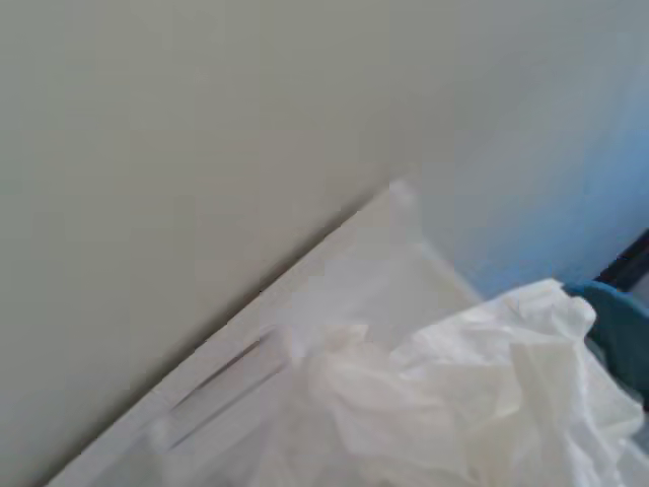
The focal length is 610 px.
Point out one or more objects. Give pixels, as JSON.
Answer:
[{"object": "crumpled white tissue", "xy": [447, 406]}]

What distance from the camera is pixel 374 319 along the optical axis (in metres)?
0.445
